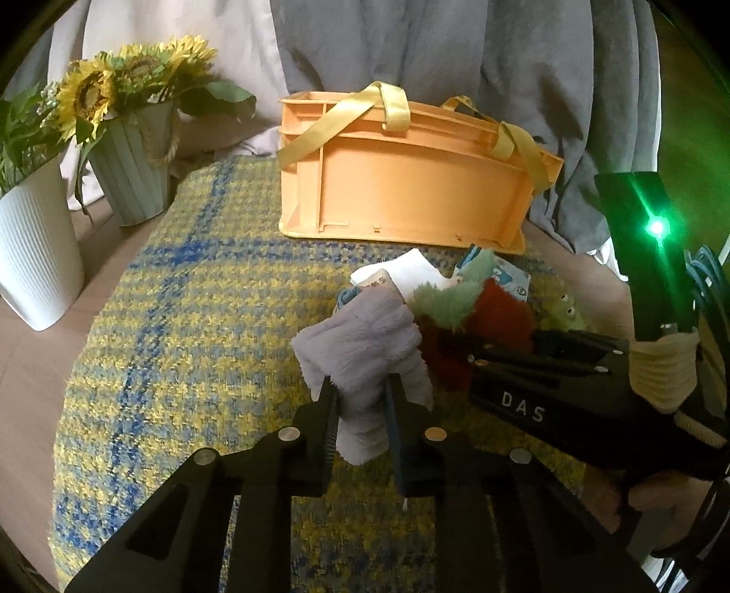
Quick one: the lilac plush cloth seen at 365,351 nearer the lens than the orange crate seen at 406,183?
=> Yes.
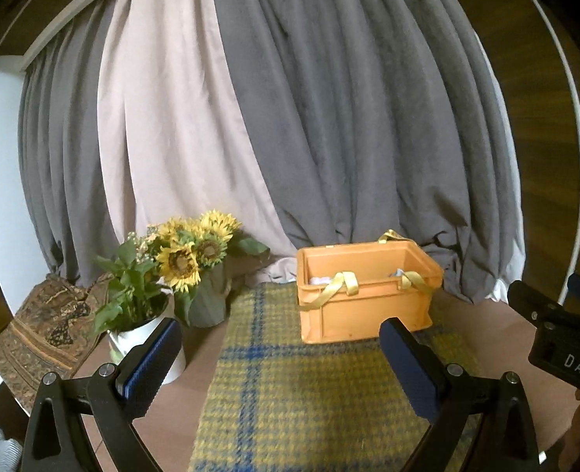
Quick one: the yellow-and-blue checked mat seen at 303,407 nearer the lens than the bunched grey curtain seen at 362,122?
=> Yes.
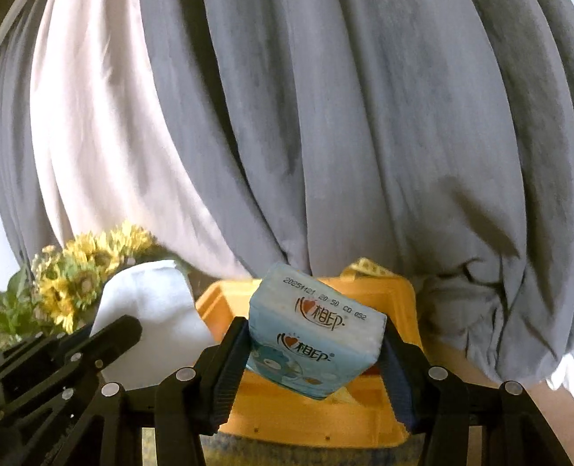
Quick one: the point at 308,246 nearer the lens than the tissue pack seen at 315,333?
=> No.
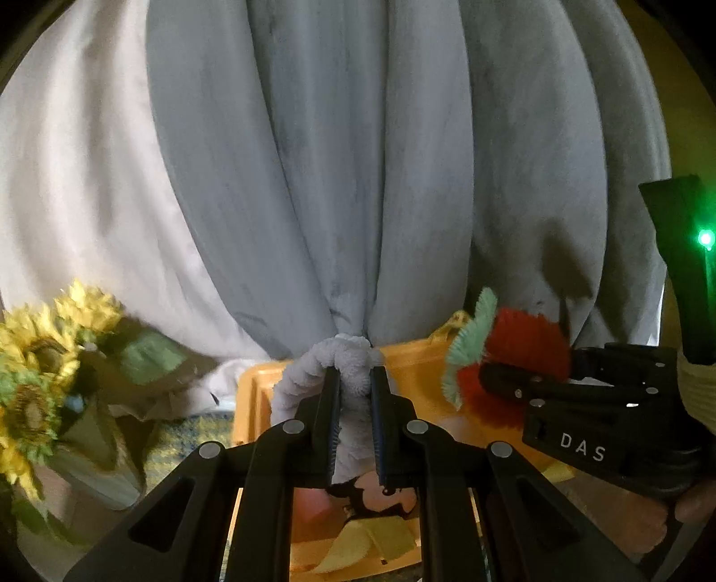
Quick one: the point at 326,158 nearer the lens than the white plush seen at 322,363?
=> No.
